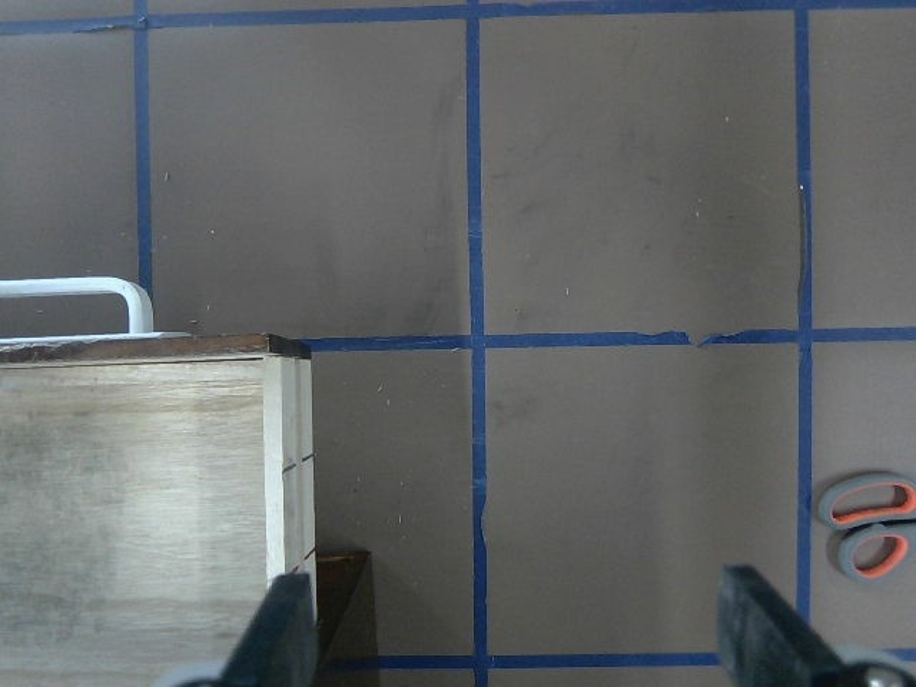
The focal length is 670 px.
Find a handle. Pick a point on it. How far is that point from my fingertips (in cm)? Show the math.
Where the fingertips would meet: pixel (510, 585), depth ≈ 16.0 cm
Handle: pixel (856, 485), depth ≈ 48.5 cm
Forward = object depth − fingertip depth = 48.5 − 16.0 = 32.5 cm
Right of the fingertips ≈ 27.8 cm
Down from the fingertips ≈ 4.5 cm
Distance = √(forward² + right² + down²) = √(32.5² + 27.8² + 4.5²) = 43.0 cm
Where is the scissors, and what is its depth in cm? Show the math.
Location: (892, 521)
Edge pixels: (867, 474), (867, 580)
Span in the image = 580 − 474 = 106 px
True span ≈ 7.8 cm
Depth = focal length × true span ÷ span in the image = 670 × 7.8 ÷ 106 = 49.3 cm
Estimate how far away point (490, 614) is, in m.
0.49
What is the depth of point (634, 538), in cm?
49.1
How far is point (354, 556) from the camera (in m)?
0.49
